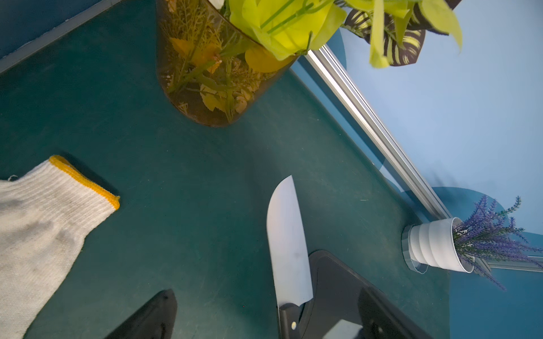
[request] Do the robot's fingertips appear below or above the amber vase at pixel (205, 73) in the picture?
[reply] Below.
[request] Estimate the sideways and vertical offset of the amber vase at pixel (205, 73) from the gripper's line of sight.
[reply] Left by 2.9 inches; up by 3.6 inches.
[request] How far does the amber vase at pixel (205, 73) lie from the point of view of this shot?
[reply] 8.8 inches.
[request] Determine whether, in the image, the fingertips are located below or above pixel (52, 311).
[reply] Above.
